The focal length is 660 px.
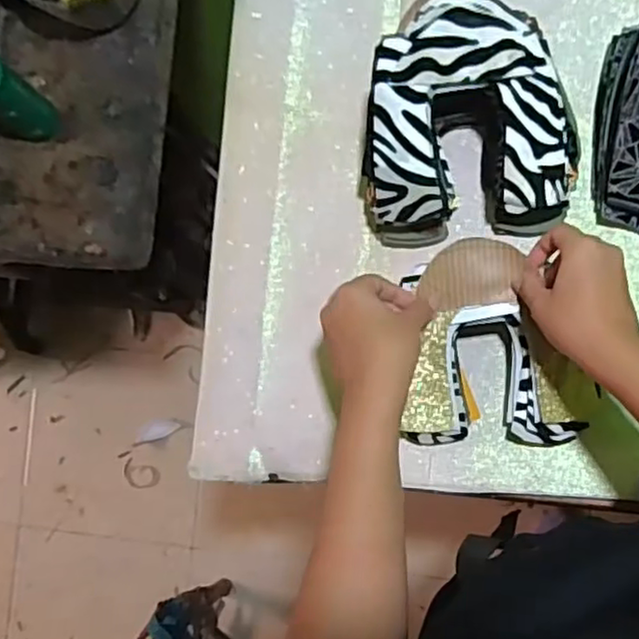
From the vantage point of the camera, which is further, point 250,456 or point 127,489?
point 127,489

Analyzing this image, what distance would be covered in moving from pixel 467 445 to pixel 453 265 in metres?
0.15

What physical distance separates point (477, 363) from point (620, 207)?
6.76 inches

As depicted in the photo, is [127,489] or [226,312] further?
[127,489]

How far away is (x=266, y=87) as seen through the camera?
2.223ft

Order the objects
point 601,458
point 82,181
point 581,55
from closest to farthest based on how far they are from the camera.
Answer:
point 601,458 → point 581,55 → point 82,181

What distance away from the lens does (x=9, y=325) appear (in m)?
1.58

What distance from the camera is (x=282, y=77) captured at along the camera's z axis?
2.213 feet

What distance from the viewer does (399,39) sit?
549mm

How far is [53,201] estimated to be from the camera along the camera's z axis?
29.10 inches

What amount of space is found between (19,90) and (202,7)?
362 mm

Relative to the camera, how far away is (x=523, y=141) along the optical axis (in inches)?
21.05

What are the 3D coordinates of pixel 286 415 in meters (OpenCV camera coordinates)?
(-0.026, 0.092, 0.614)

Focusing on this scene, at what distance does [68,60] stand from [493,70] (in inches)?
16.89

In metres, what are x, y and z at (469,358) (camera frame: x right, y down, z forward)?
(0.136, 0.037, 0.587)

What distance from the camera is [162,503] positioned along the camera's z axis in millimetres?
1447

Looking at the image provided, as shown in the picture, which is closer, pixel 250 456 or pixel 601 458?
pixel 601 458

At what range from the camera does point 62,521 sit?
1.51 meters

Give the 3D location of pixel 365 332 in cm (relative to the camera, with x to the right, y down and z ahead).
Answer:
(3.5, 1.3, 46.3)

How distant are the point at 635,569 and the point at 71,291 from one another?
1.41 m

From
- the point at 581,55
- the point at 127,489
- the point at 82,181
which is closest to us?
the point at 581,55

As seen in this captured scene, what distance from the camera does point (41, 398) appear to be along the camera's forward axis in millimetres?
1604

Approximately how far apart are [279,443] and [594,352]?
0.992 ft
